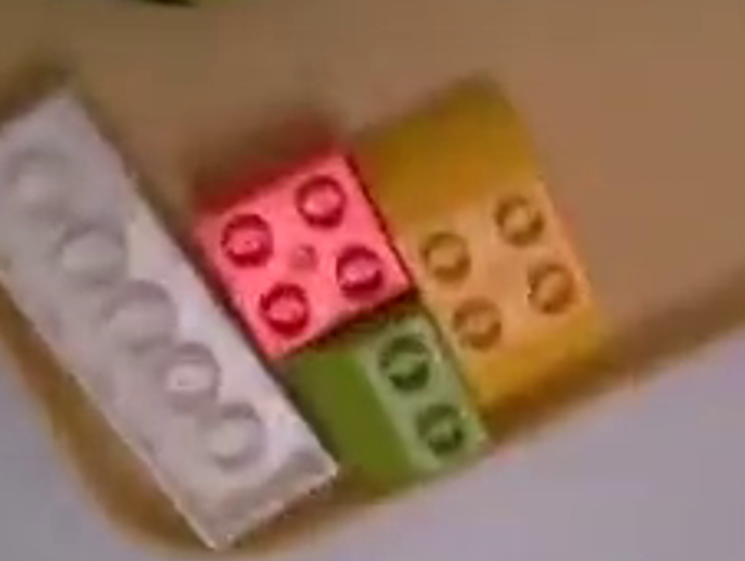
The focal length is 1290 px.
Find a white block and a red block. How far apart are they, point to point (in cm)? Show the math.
White block: pixel (44, 202), depth ≈ 24.9 cm
Red block: pixel (301, 252), depth ≈ 25.2 cm
Difference across the image ≈ 5.0 cm
Depth difference = 25.2 - 24.9 = 0.3 cm
Straight-line distance = √(difference across the image² + depth difference²) = √(5.0² + 0.3²) = 5.0 cm
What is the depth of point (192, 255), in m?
0.264
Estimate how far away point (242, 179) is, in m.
0.262
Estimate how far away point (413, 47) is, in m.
0.266
